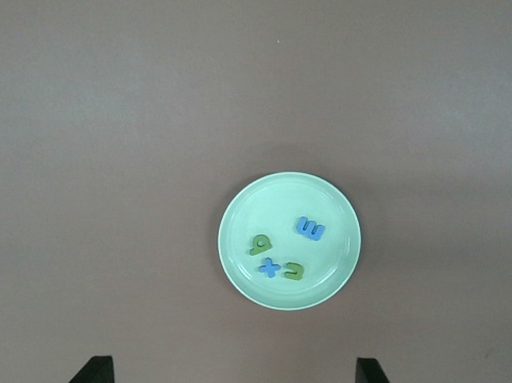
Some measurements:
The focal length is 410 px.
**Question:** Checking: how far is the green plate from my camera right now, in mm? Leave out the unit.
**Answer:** 586

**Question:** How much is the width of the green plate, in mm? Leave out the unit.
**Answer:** 200

